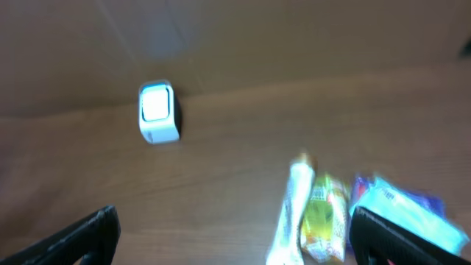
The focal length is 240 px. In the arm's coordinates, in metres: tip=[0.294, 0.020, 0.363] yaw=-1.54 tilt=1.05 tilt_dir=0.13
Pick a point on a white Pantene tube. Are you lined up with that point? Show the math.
White Pantene tube: pixel (285, 251)
Where the gripper would land if it went straight down: below the picture
Error right in the picture ≈ 0.026 m
Error up in the picture ≈ 0.037 m
Picture right, in the arm's axes = (cos(yaw), sin(yaw)) = (cos(-1.54), sin(-1.54)) = (0.031, -1.000)
Picture up, in the arm's axes = (-sin(yaw), cos(yaw)) = (1.000, 0.031)
Move = error right · picture right + error up · picture up = 0.026 · (0.031, -1.000) + 0.037 · (1.000, 0.031) = (0.038, -0.025) m
Target = tip + move = (0.294, 0.020) + (0.038, -0.025) = (0.332, -0.005) m
Length of the move = √(0.038² + (-0.025)²) = 0.045 m
Lined up (within 0.02 m)? 0.045 ≥ 0.02, so no
